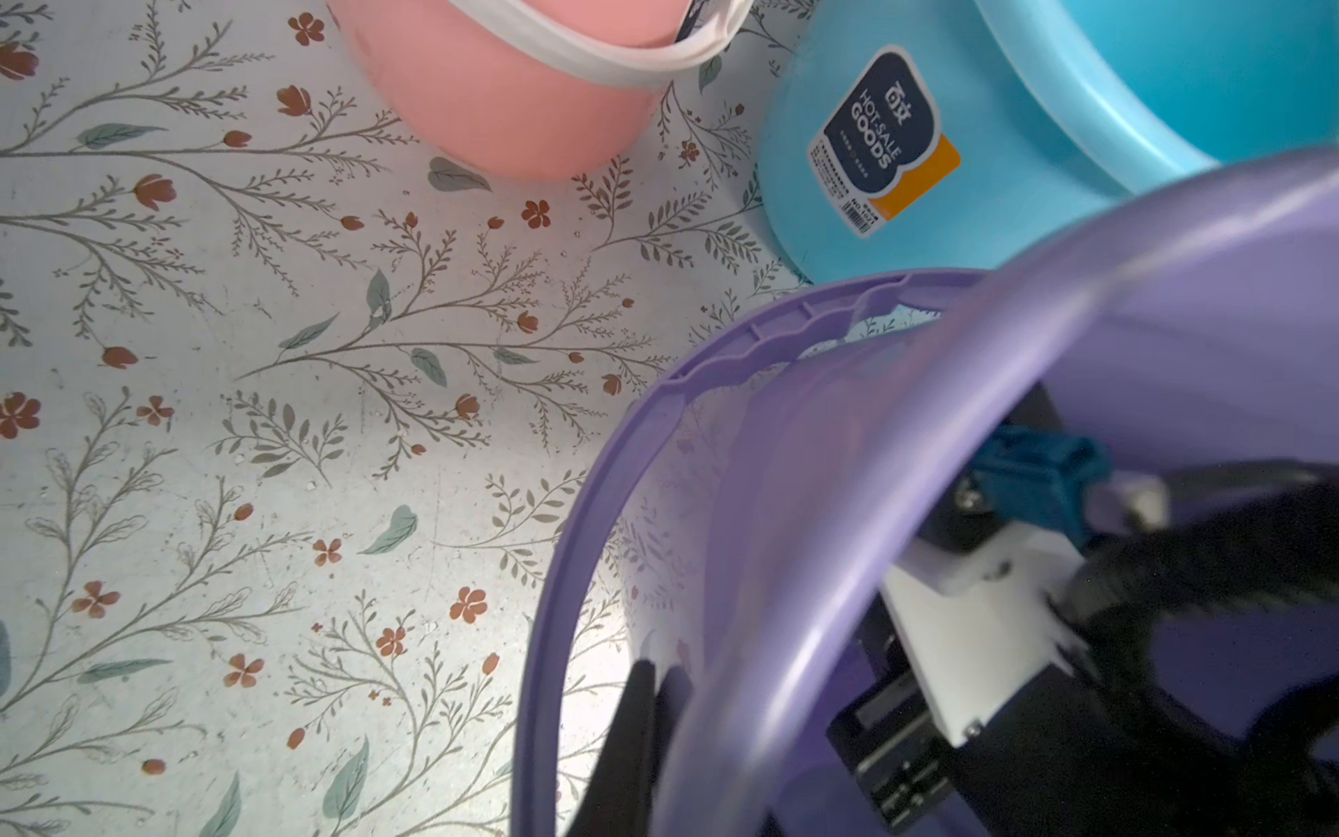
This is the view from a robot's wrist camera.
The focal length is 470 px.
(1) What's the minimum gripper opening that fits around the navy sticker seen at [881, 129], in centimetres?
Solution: 4.4 cm
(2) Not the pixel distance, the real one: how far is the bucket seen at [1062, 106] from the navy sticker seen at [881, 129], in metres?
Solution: 0.068 m
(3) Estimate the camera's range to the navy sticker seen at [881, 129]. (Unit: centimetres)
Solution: 19.6 cm
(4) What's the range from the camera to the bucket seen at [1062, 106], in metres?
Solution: 0.139 m
